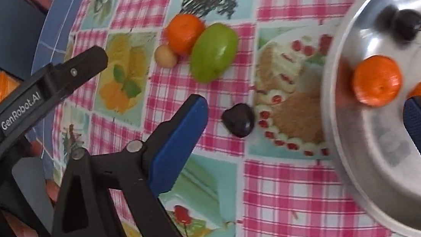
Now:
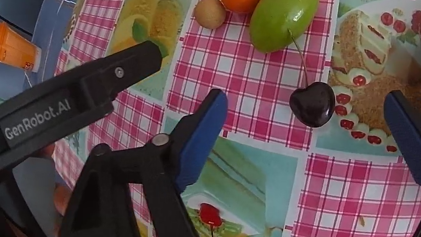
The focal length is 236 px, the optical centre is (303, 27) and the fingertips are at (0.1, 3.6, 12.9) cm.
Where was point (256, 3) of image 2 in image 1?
[191, 47]
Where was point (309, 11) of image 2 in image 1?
[229, 49]
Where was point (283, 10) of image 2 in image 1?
[208, 51]
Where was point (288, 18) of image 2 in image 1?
[212, 56]
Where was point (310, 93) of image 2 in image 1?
[233, 112]
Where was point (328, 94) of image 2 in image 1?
[246, 112]
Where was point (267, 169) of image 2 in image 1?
[216, 174]
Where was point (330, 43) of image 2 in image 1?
[253, 71]
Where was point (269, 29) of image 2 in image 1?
[201, 66]
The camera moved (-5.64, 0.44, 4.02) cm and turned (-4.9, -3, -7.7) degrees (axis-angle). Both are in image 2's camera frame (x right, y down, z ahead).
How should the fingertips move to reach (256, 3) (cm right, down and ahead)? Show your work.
Same point in image 1: (191, 47)
Lens distortion: too large to triangulate
Depth: about 16.0 cm
Right of the camera = (x - centre x) * depth / focal length = (256 - 303) * 16.0 / 236 = -3.2 cm
Down from the camera = (y - centre y) * depth / focal length = (3 - 27) * 16.0 / 236 = -1.6 cm
Offset = (right, down, depth) - fingertips = (-3.2, -1.6, 16.0) - (0.1, 3.6, 12.9) = (-3.3, -5.2, 3.1) cm
Between the fingers? no
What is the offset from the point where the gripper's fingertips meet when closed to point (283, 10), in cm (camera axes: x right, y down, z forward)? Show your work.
Same point in image 1: (208, 51)
Lens distortion: too large to triangulate
Depth: about 14.4 cm
Right of the camera = (x - centre x) * depth / focal length = (283 - 303) * 14.4 / 236 = -1.2 cm
Down from the camera = (y - centre y) * depth / focal length = (10 - 27) * 14.4 / 236 = -1.0 cm
Offset = (right, down, depth) - fingertips = (-1.2, -1.0, 14.4) - (0.1, 3.6, 12.9) = (-1.3, -4.6, 1.5) cm
Between the fingers? no
